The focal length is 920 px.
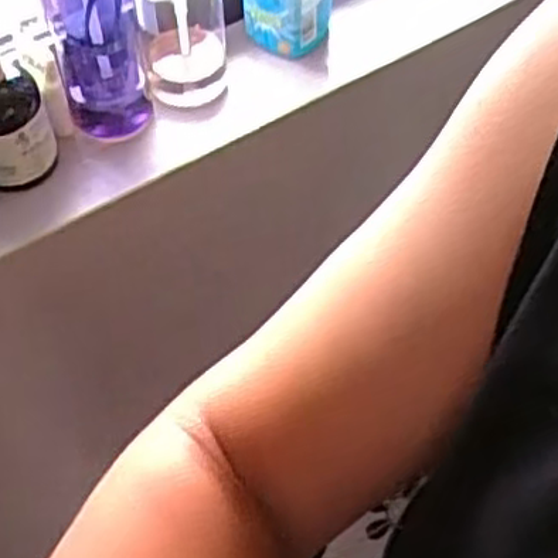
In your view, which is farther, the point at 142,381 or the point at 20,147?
the point at 142,381

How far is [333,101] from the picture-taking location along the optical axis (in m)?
0.785

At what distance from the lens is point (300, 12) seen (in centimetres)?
75.7

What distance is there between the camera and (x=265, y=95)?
77.0cm

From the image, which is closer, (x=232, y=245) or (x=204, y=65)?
(x=204, y=65)

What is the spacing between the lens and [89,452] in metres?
1.008

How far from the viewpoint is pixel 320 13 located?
0.785 m

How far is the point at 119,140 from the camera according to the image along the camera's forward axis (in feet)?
2.465

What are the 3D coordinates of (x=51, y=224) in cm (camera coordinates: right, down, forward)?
(-17.4, -4.2, 69.7)

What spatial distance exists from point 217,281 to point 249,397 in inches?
22.33

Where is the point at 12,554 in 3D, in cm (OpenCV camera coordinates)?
(-29.9, 30.8, 103.3)

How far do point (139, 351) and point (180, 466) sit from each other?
0.578 metres

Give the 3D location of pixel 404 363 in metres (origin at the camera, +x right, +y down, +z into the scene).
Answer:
(0.043, 0.029, 0.320)

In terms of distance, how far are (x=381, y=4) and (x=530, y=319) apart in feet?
2.023

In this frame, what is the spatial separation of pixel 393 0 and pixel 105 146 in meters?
0.296

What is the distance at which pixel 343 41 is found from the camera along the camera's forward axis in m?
0.809

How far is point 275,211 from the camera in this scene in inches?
34.74

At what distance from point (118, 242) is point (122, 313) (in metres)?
0.114

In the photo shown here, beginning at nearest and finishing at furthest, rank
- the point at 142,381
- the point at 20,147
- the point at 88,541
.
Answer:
the point at 88,541 < the point at 20,147 < the point at 142,381

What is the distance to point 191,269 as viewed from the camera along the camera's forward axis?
88.1cm

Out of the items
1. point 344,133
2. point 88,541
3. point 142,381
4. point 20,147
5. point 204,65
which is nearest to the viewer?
point 88,541

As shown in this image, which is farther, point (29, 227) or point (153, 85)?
point (153, 85)

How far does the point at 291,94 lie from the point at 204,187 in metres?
0.107
